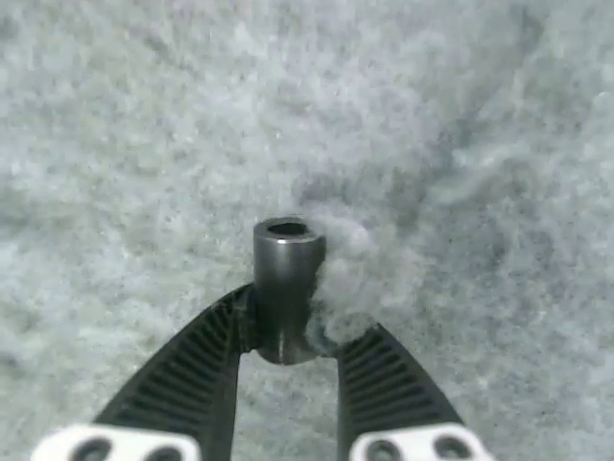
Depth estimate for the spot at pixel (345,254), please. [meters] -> 0.111m
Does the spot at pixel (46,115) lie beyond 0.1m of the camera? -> yes
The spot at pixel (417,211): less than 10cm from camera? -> no
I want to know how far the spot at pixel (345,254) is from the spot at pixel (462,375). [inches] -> 2.4in
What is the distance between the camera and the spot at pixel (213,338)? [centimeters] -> 10.5cm
